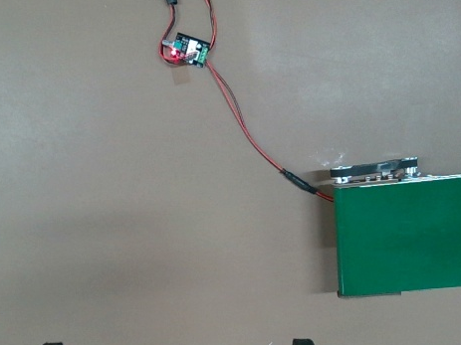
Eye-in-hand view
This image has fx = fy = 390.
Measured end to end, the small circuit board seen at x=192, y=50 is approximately 2 inches.
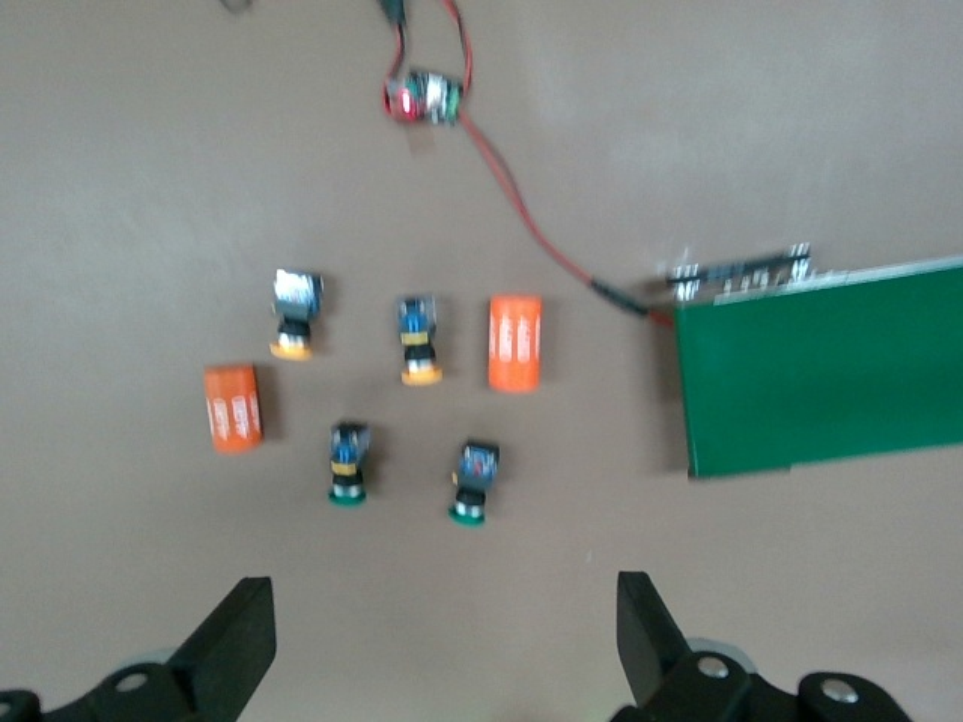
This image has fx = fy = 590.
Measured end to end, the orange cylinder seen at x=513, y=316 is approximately 3 inches.
